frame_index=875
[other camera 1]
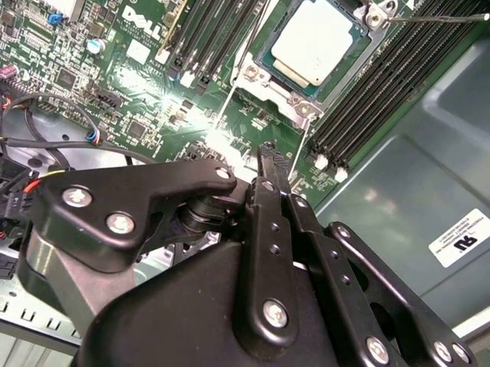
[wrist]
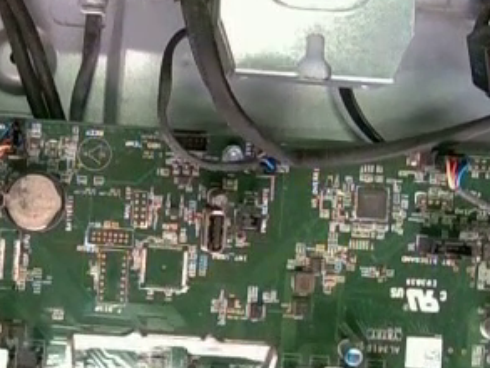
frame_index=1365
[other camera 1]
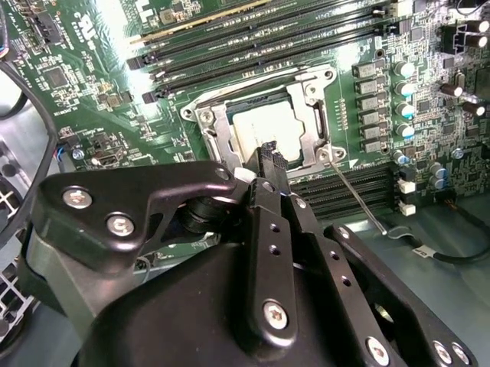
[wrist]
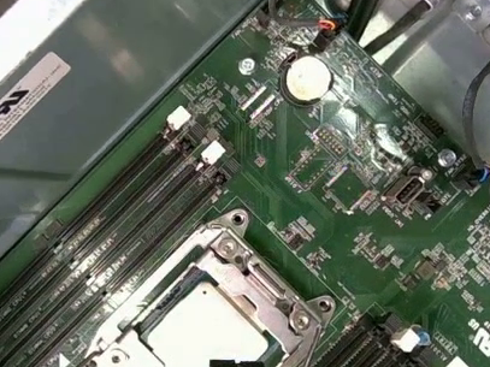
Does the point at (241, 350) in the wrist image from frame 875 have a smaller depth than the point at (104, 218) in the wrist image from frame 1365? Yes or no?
No.

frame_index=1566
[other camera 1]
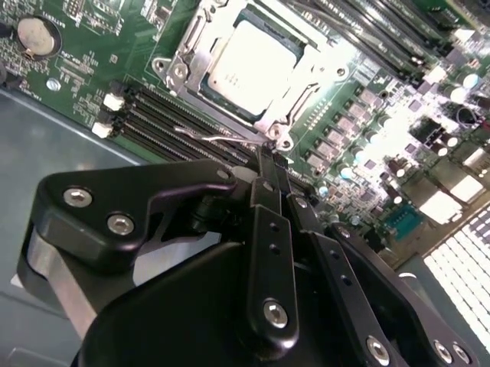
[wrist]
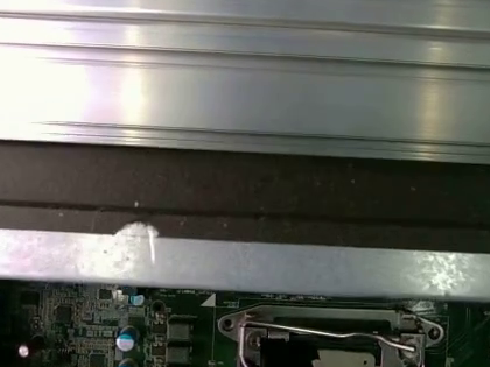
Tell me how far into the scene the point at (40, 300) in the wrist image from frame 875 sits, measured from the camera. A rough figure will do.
Around 235 mm.

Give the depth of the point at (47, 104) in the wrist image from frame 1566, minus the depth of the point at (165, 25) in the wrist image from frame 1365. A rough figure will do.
75 mm.

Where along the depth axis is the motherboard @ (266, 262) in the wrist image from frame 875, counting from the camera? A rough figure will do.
Around 248 mm.

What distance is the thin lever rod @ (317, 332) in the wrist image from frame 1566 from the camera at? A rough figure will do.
Around 208 mm.

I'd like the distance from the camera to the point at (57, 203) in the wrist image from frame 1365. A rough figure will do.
Around 214 mm.

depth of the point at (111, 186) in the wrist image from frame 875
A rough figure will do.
Around 238 mm.

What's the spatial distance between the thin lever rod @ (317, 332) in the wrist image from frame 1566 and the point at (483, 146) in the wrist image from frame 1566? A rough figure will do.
Around 117 mm.

